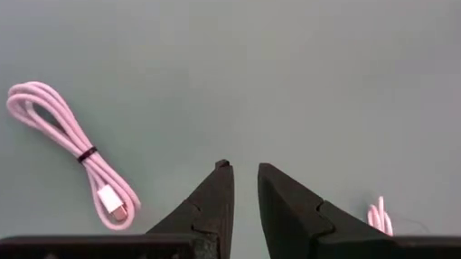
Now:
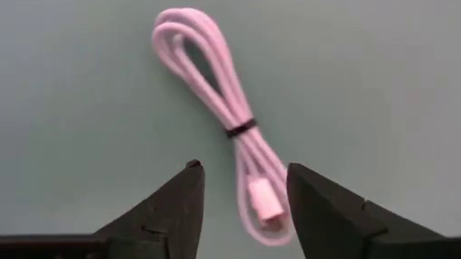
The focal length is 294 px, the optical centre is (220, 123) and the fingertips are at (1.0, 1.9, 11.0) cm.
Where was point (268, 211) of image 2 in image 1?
[111, 207]
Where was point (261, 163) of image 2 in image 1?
[104, 176]
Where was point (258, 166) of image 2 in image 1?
[102, 178]
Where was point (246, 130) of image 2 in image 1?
[89, 156]
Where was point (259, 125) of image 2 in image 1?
[99, 151]
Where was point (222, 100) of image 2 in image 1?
[68, 138]
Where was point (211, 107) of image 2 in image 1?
[61, 144]
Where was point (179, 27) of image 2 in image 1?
[26, 96]
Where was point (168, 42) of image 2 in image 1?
[22, 106]
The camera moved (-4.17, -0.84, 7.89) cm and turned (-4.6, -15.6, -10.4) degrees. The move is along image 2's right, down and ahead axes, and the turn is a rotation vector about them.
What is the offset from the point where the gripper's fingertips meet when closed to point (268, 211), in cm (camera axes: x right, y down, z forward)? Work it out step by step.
In image 1: (111, 207)
Lens distortion: small
Corrected for the turn = (111, 207) rotated by (4.6, 15.6, 10.4) degrees = (186, 165)
Parallax in x = 186 - 268 = -82 px
Pixels from centre = 186 - 220 = -34 px
Depth = (focal length * move right - pixels from centre * move ahead) / parallax = (294 * (-4.17) - (-34) * 7.89) / (-82) = (-1225.98 - (-268.26)) / (-82) = -957.72 / (-82) = 11.7 cm
Right of the camera = (x - centre x) * depth / focal length = (268 - 220) * 11.7 / 294 = 1.9 cm
Down from the camera = (y - centre y) * depth / focal length = (211 - 123) * 11.7 / 294 = 3.5 cm
Offset = (right, down, depth) - fingertips = (1.9, 3.5, 11.7) - (1.0, 1.9, 11.0) = (0.9, 1.6, 0.7) cm
If I closed now, would that point be between the fingertips? maybe
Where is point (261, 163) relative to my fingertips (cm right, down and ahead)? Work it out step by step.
In image 1: (104, 176)
Lens distortion: small
Corrected for the turn = (104, 176) rotated by (4.6, 15.6, 10.4) degrees = (185, 136)
Parallax in x = 185 - 261 = -76 px
Pixels from centre = 185 - 220 = -35 px
Depth = (focal length * move right - pixels from centre * move ahead) / parallax = (294 * (-4.17) - (-35) * 7.89) / (-76) = (-1225.98 - (-276.15)) / (-76) = -949.83 / (-76) = 12.5 cm
Right of the camera = (x - centre x) * depth / focal length = (261 - 220) * 12.5 / 294 = 1.7 cm
Down from the camera = (y - centre y) * depth / focal length = (163 - 123) * 12.5 / 294 = 1.7 cm
Offset = (right, down, depth) - fingertips = (1.7, 1.7, 12.5) - (1.0, 1.9, 11.0) = (0.7, -0.2, 1.5) cm
If I closed now, would that point be between the fingertips? no
